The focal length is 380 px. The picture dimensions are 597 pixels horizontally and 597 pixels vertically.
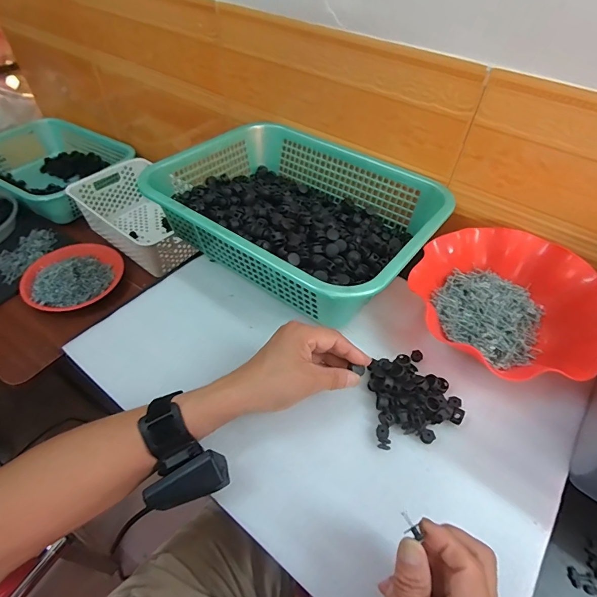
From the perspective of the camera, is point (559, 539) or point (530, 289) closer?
point (559, 539)

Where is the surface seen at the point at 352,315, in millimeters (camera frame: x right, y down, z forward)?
(69, 22, 485)

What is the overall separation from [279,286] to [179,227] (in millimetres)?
190

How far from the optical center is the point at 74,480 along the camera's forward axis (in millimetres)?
313

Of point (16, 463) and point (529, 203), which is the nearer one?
point (16, 463)

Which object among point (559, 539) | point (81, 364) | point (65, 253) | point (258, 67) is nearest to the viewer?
point (559, 539)

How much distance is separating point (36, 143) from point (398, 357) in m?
1.227

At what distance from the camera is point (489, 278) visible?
1.702 ft

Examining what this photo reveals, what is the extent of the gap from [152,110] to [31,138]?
14.78 inches

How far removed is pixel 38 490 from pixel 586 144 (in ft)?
2.156

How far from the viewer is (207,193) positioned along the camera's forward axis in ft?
1.893

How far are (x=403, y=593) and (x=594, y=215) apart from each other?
0.480 meters

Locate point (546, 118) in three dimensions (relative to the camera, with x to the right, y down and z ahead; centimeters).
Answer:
(29.8, -21.7, 45.7)

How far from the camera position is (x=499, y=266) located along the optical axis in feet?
1.760

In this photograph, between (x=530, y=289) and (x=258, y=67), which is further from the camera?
(x=258, y=67)

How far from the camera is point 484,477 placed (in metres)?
0.375

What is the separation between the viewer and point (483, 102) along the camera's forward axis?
0.481m

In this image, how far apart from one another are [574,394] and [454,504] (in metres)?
0.211

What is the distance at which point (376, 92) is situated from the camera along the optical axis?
54.8 cm

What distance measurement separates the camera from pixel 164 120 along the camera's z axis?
1317 mm

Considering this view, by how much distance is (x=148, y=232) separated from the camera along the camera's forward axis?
975 millimetres

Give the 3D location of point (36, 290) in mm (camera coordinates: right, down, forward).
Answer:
(-530, -16, 770)

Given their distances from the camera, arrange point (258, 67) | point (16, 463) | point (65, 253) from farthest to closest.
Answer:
point (65, 253) > point (258, 67) > point (16, 463)
